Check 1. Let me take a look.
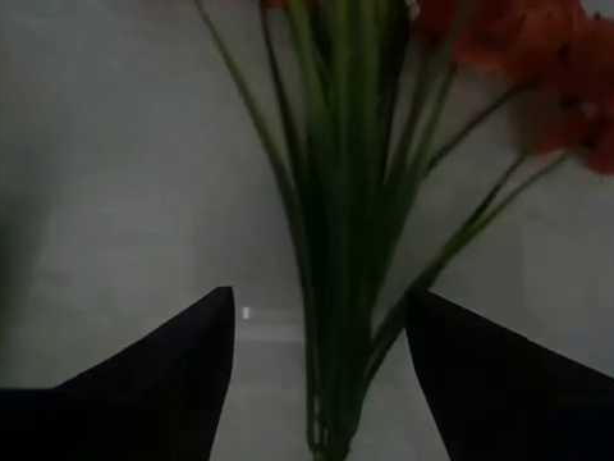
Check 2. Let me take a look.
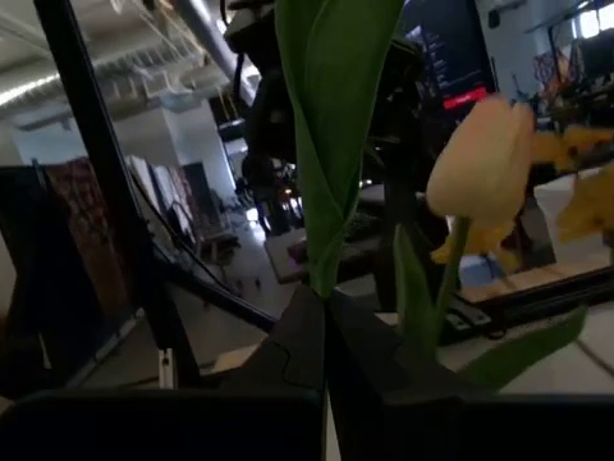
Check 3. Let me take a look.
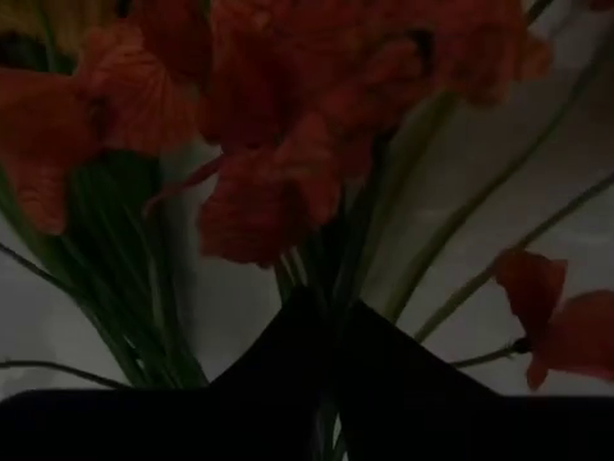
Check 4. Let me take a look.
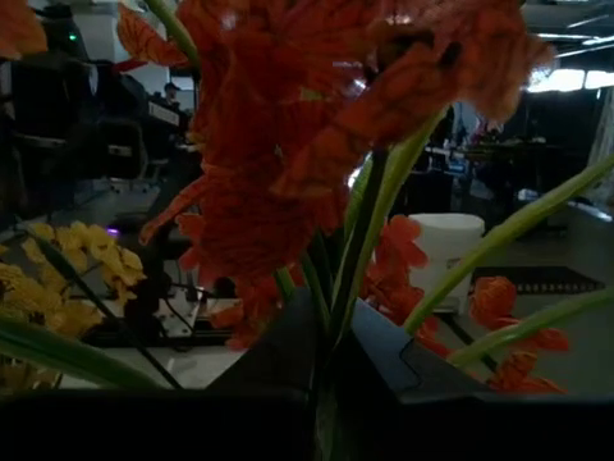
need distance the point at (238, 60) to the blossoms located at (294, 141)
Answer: roughly 1.9 cm
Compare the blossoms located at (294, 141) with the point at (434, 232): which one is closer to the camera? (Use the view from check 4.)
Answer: the blossoms located at (294, 141)
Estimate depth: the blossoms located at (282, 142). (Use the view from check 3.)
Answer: roughly 8.3 cm
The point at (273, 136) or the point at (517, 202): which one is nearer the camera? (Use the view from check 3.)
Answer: the point at (273, 136)
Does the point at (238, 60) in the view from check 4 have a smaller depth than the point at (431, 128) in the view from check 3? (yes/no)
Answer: yes
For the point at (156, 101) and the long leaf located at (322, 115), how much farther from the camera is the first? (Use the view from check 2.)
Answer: roughly 460.4 cm
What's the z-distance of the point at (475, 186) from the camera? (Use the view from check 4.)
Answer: roughly 461.9 cm
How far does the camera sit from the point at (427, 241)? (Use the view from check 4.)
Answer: roughly 240.5 cm
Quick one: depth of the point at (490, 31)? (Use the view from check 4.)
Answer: roughly 7.7 cm
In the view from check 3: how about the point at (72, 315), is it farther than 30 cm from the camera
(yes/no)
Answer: no
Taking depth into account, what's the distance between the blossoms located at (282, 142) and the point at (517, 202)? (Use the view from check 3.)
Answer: roughly 6.9 cm
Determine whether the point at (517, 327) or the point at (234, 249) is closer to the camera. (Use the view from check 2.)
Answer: the point at (517, 327)
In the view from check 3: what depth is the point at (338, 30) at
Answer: roughly 7.8 cm
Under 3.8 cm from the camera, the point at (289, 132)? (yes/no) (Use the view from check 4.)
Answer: no
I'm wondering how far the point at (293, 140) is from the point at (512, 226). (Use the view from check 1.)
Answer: roughly 7.4 cm
